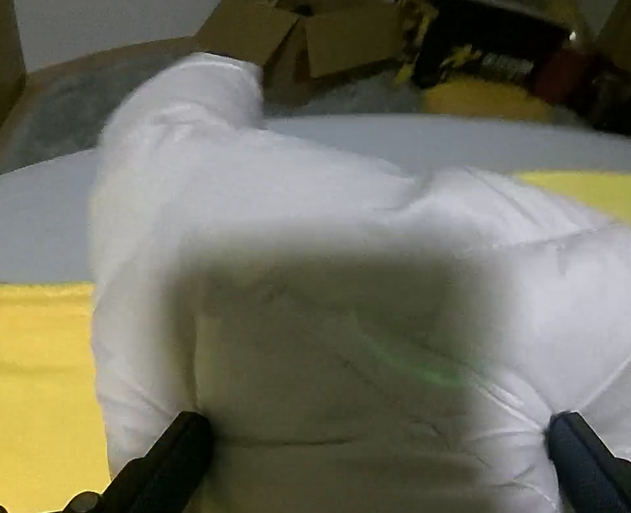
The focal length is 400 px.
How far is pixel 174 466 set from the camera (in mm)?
79

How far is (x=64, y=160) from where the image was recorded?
8.89 inches

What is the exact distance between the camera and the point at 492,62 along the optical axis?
1142mm

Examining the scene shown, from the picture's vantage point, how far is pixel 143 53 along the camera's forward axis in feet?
3.975

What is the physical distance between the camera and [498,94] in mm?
1182

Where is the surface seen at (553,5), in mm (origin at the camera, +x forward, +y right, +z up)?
(1083, 810, 966)

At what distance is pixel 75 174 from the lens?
0.221m

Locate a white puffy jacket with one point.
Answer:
(362,319)

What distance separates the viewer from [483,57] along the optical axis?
1125mm

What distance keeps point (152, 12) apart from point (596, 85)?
66.03 inches

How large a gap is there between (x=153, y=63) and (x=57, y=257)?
4.042 feet

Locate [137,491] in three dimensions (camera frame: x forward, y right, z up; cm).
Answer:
(6.6, -3.8, -4.5)

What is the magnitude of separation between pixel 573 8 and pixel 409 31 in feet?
2.363

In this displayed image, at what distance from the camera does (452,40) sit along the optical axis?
42.40 inches

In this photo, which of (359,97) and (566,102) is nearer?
(359,97)

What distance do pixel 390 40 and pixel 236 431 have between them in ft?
3.972

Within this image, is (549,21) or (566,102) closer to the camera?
(549,21)

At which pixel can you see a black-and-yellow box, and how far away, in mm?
[472, 38], 1068 mm

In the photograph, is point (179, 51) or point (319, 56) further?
point (179, 51)
